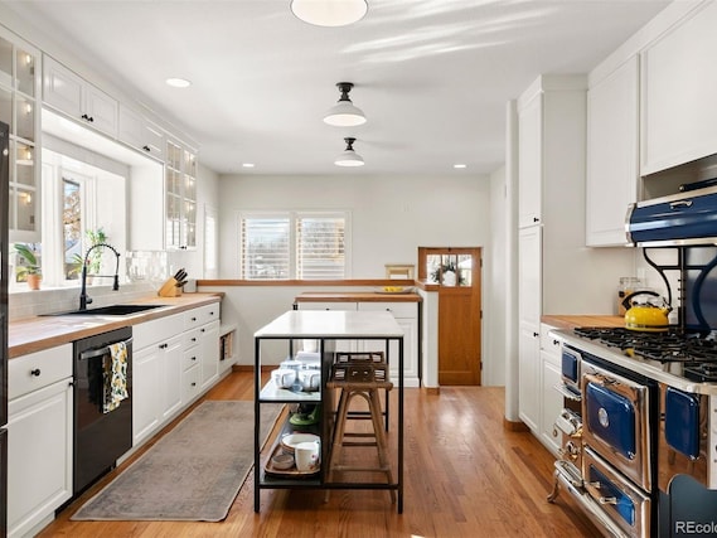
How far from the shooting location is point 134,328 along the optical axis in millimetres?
3172

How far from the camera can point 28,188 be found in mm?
2640

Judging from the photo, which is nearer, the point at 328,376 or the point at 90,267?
the point at 328,376

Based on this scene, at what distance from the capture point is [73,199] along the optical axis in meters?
3.98

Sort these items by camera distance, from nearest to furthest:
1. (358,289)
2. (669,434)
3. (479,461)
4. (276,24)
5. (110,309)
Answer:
(669,434) < (276,24) < (479,461) < (110,309) < (358,289)

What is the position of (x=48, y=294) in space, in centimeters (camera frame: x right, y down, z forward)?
(-201, 16, 331)

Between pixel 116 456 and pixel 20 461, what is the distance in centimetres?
90

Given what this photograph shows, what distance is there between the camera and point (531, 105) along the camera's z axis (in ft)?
11.6

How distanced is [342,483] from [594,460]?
1193mm

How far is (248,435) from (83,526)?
1376mm

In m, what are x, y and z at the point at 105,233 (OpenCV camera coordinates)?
(-2.14, -0.30, 4.32)

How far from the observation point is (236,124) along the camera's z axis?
4487 millimetres

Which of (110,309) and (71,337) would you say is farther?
(110,309)

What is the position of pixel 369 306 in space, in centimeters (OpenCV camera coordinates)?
(11, 38, 513)

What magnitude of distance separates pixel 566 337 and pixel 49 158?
351 centimetres

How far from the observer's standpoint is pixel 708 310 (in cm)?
258

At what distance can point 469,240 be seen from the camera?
22.9ft

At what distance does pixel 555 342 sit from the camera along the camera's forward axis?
2.94m

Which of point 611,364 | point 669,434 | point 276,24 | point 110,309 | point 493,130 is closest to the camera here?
point 669,434

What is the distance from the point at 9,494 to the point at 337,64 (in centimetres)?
273

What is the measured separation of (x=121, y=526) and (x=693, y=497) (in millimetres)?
2388

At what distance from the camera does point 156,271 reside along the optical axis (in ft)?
16.4

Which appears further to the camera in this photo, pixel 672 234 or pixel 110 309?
pixel 110 309
